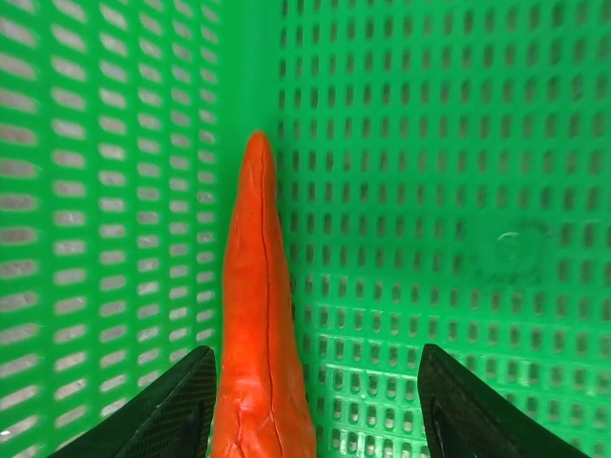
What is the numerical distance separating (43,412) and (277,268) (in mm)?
73

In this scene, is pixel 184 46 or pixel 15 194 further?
pixel 184 46

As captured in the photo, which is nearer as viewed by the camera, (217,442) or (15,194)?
(15,194)

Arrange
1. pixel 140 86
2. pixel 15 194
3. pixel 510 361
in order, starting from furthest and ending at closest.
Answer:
pixel 510 361
pixel 140 86
pixel 15 194

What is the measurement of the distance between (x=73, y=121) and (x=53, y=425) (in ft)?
0.240

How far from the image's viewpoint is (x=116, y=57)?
97 mm

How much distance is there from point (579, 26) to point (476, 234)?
7.3 cm

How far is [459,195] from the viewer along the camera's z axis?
12.9cm

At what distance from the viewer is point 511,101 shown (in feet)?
0.404

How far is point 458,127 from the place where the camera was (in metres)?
0.128

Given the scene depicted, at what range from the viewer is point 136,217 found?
0.346ft

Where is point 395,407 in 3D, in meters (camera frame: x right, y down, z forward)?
(0.032, 0.066, 0.138)

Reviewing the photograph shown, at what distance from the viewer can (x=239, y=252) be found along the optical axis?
12.7 centimetres

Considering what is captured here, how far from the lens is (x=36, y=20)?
0.266 feet

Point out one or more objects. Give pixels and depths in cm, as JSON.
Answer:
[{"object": "orange carrot", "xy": [258, 315], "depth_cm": 12.4}, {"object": "green basket", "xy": [440, 142], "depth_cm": 12.9}]

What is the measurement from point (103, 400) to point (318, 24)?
14.1 centimetres

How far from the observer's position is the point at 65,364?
0.090 metres

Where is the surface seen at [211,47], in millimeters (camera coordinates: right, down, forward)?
(-33, -62, 126)
